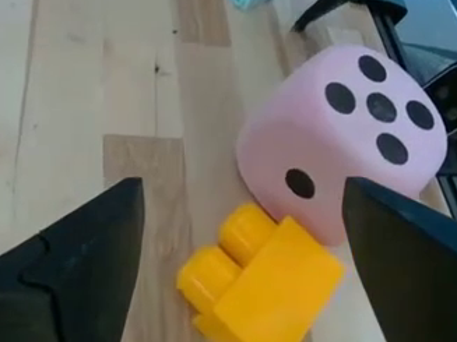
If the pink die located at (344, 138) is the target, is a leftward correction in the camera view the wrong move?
Yes
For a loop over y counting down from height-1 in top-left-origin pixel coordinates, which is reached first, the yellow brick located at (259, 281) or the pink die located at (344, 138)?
The yellow brick
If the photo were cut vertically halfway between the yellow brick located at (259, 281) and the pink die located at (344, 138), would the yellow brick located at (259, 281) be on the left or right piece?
Left
